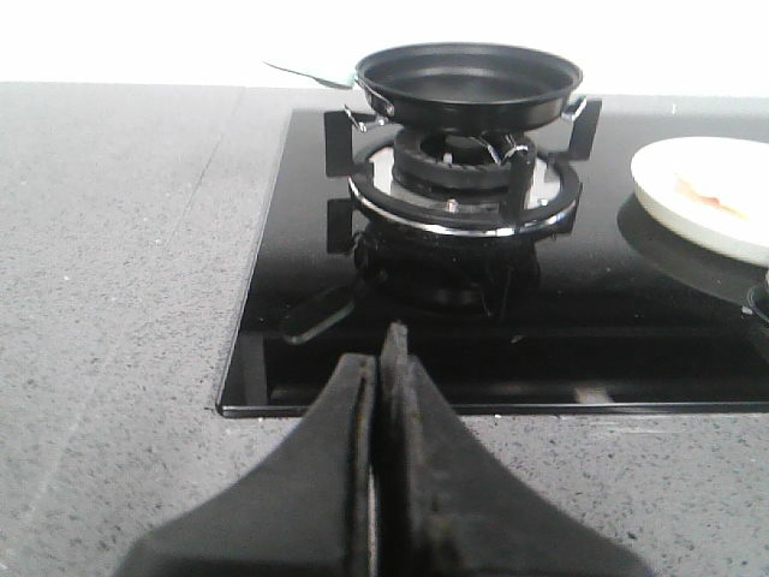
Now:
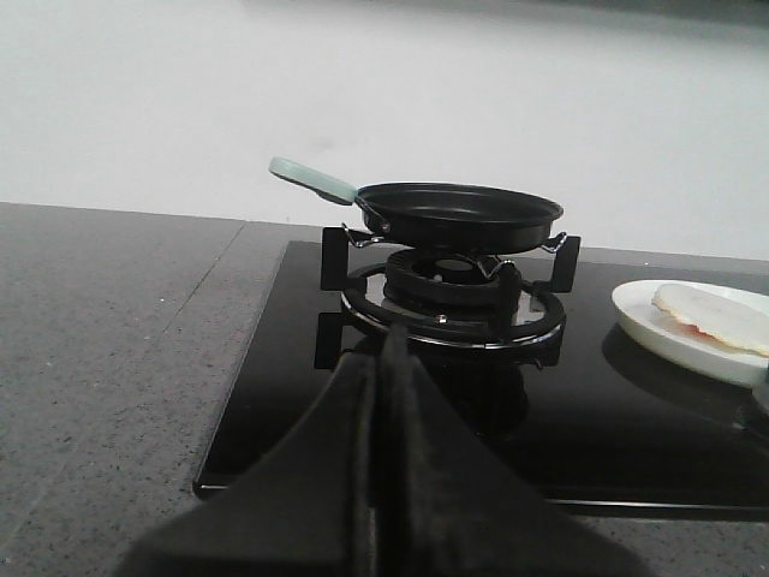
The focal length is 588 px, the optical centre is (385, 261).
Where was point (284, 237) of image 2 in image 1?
[286, 106]
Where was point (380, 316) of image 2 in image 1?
[388, 207]
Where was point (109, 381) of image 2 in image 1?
[127, 294]
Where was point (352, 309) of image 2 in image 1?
[361, 196]
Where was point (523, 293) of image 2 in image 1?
[538, 164]
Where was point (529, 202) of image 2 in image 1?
[547, 63]
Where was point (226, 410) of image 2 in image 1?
[241, 321]
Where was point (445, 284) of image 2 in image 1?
[454, 167]
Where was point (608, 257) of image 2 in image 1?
[634, 107]
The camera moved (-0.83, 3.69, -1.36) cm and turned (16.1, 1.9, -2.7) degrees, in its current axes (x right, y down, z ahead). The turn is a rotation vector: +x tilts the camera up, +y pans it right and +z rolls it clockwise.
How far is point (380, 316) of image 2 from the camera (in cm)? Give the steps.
In image 1: (388, 207)
Lens distortion: small
Without the rotation = (388, 207) rotated by (-16.1, -1.9, 2.7) degrees = (367, 373)
Shift in y = 373 − 316 = 57 px
Pixels from centre = 373 − 261 = 112 px
Depth = (focal length × move down − pixels from centre × move ahead) ÷ shift = (588 × 3.69 − 112 × (-1.36)) ÷ 57 = (2169.72 − (-152.32)) ÷ 57 = 2322.04 ÷ 57 = 40.7 cm
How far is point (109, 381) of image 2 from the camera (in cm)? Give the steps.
In image 1: (127, 294)
Lens distortion: small
Without the rotation = (127, 294) rotated by (-16.1, -1.9, 2.7) degrees = (83, 455)
Shift in y = 455 − 381 = 74 px
Pixels from centre = 455 − 261 = 194 px
Depth = (focal length × move down − pixels from centre × move ahead) ÷ shift = (588 × 3.69 − 194 × (-1.36)) ÷ 74 = (2169.72 − (-263.84)) ÷ 74 = 2433.56 ÷ 74 = 32.9 cm
